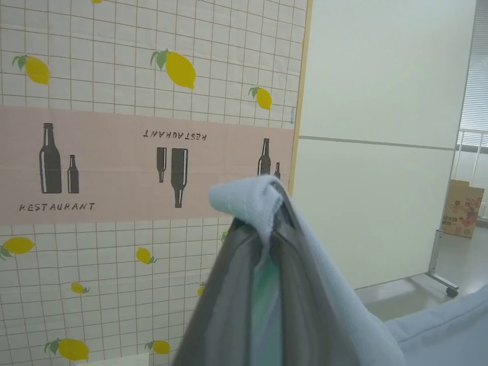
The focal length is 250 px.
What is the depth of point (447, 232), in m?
2.496
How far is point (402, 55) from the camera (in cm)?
119.0
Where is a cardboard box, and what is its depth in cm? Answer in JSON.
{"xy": [458, 220], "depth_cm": 246.7}
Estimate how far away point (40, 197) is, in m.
0.615
